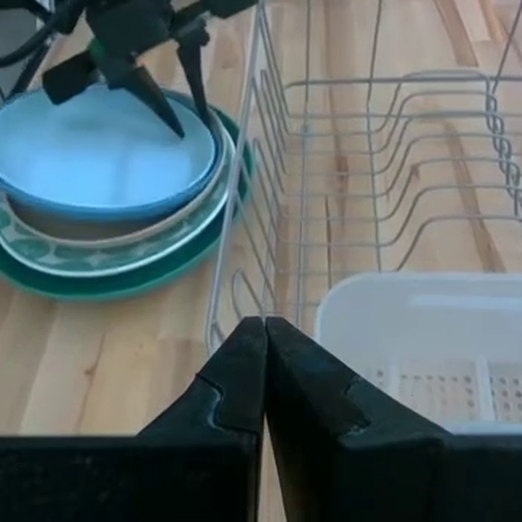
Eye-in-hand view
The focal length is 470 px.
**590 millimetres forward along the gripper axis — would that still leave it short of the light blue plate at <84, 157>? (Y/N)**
N

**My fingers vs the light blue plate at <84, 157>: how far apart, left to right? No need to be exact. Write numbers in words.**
left: one hundred forty-four millimetres

